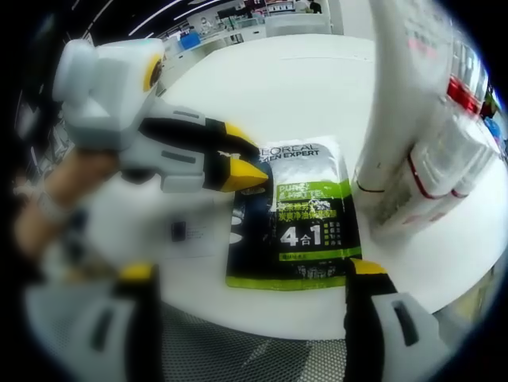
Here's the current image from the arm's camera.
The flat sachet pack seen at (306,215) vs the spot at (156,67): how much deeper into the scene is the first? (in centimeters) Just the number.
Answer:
6.6
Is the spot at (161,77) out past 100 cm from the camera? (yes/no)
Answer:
Yes.
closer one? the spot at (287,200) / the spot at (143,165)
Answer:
spot at (143,165)
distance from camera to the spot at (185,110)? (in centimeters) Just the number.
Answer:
14.3
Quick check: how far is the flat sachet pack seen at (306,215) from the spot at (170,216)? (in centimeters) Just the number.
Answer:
15.4
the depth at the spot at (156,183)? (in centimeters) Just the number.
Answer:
22.4
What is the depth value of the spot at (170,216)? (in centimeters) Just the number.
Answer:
18.5
